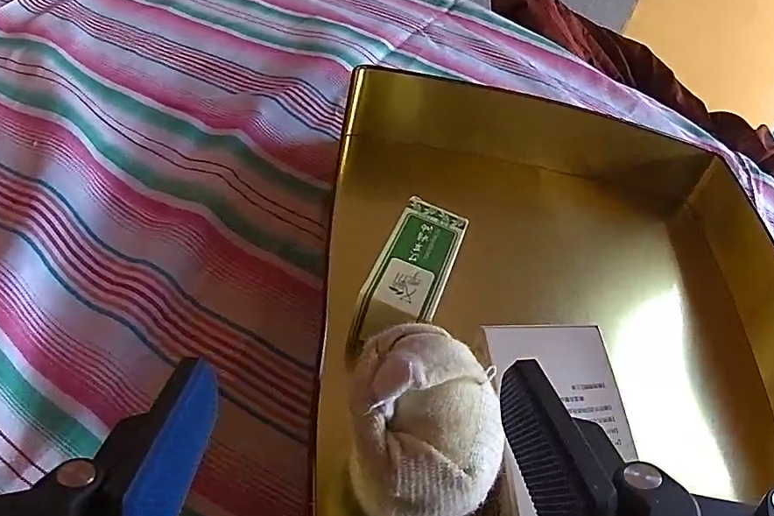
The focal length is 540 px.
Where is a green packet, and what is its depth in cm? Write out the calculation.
Location: (411, 273)
Edges: (374, 265), (440, 294)
Apparent span = sqrt((440 - 374)^2 + (294 - 265)^2) = 72 px
True span ≈ 3.0 cm
Distance = focal length * true span / apparent span = 540 * 3.0 / 72 = 22.5 cm
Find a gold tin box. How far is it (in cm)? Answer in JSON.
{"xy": [605, 222], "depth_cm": 32.5}
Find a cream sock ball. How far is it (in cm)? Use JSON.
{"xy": [425, 407], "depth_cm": 13.7}
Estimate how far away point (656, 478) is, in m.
0.069
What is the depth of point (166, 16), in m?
0.413
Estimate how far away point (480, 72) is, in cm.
43.2
